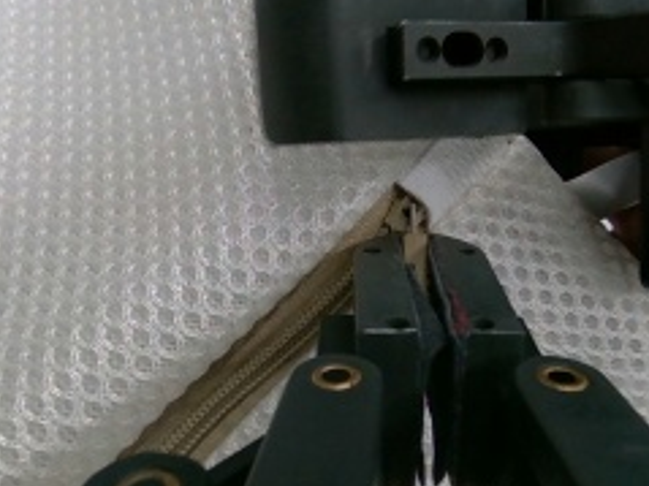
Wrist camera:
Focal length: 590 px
**Tell me the distance from the viewpoint to the tan zipper at 253,351.**
From the lens, the tan zipper at 253,351 is about 12.4 cm away.

**What depth would a depth sensor at the camera report for the spot at 411,405?**
The range from the camera to the spot at 411,405 is 7.8 cm.

**what's the gap in depth from the spot at 378,300 to the spot at 338,199**
The offset in depth of the spot at 338,199 relative to the spot at 378,300 is 5.7 cm.

**Guess how far the spot at 520,389 is from the lens.**
The z-distance from the camera to the spot at 520,389 is 6.7 cm.

